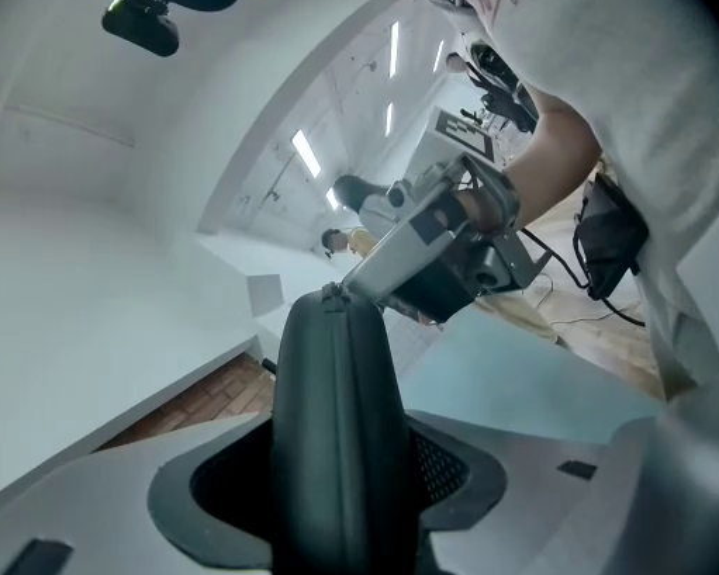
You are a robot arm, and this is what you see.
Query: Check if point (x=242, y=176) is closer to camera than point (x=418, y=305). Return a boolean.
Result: false
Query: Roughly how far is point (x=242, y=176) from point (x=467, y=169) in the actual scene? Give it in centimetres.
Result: approx. 145 centimetres
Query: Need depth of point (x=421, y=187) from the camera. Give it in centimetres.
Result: approx. 17 centimetres
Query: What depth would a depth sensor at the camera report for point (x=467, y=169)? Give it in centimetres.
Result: approx. 15 centimetres
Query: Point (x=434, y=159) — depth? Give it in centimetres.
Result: approx. 15 centimetres
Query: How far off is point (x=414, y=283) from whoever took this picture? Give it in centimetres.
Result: approx. 16 centimetres
